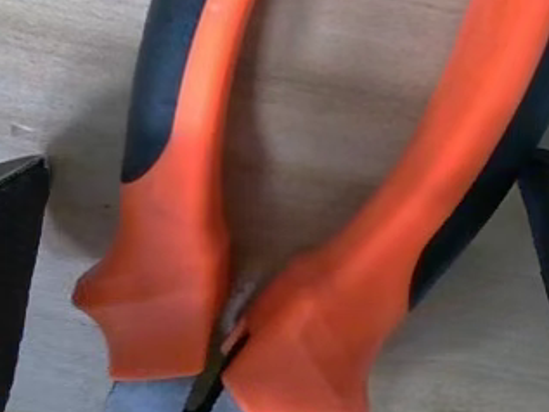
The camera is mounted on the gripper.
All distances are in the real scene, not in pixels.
Question: Distance from the spot at pixel (161, 360) to the spot at pixel (155, 85)?
Answer: 0.037 m.

Question: How far does the spot at pixel (335, 78) lie from the point of view of this shot?
Answer: 0.099 m.

Question: what is distance between the spot at pixel (537, 23) and the spot at pixel (300, 25)
Answer: 0.031 m.

Question: How far is the spot at pixel (161, 360) from me, looking through this camera?
Answer: 0.093 m.

Question: If you measured straight from the spot at pixel (310, 303) to the spot at pixel (335, 78) with a ruler, what would you get?
Answer: 0.032 m.

